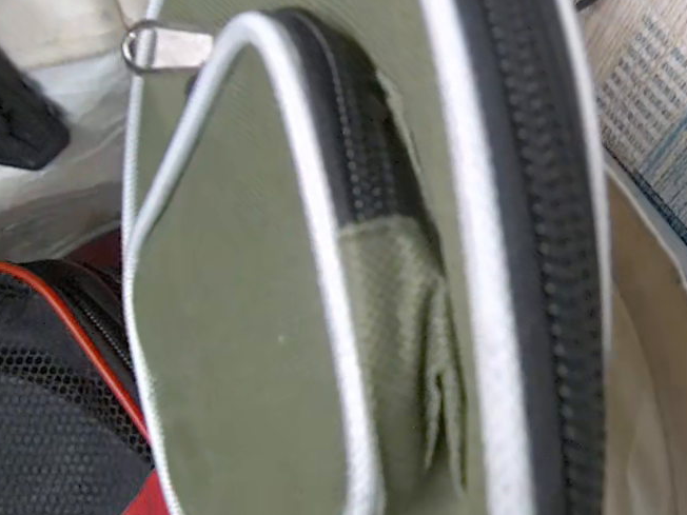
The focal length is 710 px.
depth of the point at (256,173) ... 4.9in.
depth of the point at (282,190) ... 4.6in.
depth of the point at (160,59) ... 6.4in.
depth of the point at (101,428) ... 11.7in.
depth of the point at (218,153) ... 5.4in.
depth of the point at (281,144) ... 4.5in.
